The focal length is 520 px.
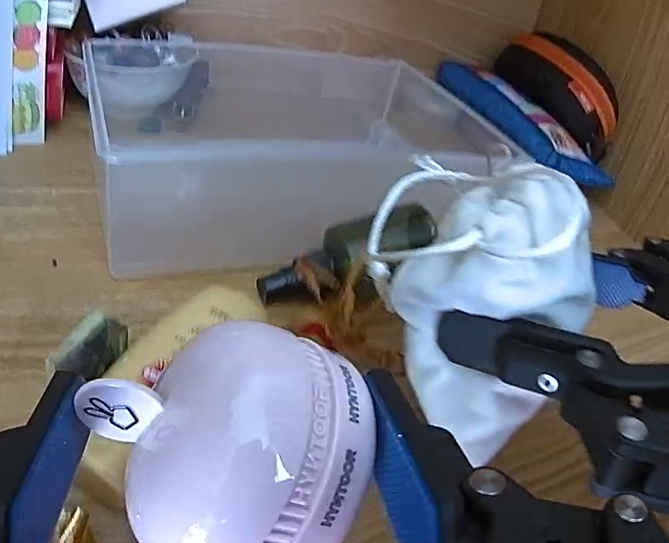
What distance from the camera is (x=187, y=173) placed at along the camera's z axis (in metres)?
0.214

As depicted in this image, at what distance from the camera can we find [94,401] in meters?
0.094

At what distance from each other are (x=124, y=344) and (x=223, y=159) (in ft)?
0.294

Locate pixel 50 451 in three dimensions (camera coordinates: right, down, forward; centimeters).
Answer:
(-5.0, 3.4, 8.0)

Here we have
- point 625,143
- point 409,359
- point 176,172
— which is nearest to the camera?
point 409,359

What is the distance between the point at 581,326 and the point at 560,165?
1.073 ft

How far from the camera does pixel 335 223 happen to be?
282 millimetres

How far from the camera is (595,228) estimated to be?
0.463 m

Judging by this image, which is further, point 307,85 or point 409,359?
point 307,85

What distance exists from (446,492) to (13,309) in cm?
20.4

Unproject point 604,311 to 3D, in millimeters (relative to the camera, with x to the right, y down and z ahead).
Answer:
(204, 31, 350)

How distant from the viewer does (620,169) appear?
47.9cm

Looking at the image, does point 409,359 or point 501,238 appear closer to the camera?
point 501,238

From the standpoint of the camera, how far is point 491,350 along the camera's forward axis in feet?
0.470

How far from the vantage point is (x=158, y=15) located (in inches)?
14.16

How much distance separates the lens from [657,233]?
0.448m

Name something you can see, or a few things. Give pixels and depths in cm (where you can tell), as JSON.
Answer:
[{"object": "small green box", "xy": [91, 343], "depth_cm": 17.6}, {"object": "dark green bottle", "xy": [359, 243]}, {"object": "clear plastic bin", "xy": [275, 157]}, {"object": "round pink case", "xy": [249, 454], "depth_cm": 8.5}, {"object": "yellow sunscreen tube", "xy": [191, 327]}]

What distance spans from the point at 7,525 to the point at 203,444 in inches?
1.47
